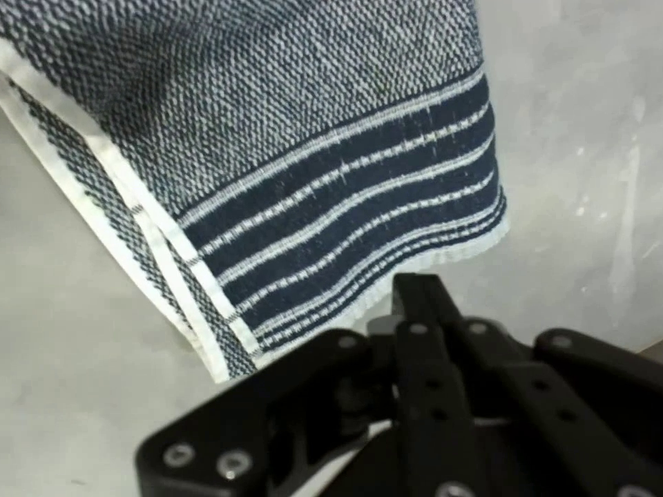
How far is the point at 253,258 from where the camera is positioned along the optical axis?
285 millimetres

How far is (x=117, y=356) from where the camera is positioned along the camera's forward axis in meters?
0.293

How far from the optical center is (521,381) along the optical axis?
0.321ft

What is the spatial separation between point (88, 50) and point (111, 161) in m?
0.052

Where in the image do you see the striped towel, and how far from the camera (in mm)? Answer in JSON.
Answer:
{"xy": [331, 199], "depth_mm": 285}

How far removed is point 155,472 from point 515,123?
325 mm

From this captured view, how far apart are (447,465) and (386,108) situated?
217mm

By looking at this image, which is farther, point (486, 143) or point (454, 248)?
point (454, 248)

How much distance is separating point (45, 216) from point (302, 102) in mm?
137

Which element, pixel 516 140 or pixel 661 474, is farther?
pixel 516 140

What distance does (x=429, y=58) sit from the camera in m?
0.250

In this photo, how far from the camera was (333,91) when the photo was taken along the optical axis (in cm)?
25.7

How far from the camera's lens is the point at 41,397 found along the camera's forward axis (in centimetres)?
28.6

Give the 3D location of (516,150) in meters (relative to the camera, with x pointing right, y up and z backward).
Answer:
(0.129, 0.068, -0.352)

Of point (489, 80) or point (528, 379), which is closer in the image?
point (528, 379)

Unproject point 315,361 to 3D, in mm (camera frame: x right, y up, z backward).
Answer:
(-4, -25, -112)

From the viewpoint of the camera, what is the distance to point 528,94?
1.097 ft

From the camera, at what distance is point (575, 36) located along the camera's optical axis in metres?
0.329
